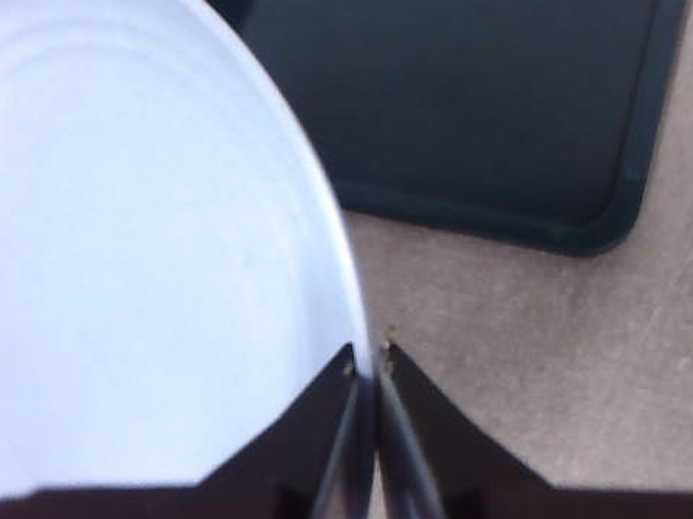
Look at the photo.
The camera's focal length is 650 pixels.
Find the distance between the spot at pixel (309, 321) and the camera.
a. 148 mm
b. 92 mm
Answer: a
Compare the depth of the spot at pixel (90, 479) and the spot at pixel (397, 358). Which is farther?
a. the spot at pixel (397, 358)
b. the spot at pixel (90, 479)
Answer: b
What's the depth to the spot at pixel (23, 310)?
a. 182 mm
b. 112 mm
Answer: a
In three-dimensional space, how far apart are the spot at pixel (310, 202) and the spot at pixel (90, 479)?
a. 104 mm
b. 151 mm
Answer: a
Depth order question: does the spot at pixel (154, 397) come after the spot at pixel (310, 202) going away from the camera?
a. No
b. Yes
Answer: b
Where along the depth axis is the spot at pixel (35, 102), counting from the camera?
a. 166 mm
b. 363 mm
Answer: a
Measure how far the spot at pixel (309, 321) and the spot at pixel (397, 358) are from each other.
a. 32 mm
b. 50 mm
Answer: a
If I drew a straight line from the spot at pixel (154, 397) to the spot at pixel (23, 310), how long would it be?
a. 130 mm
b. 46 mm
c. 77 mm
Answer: b
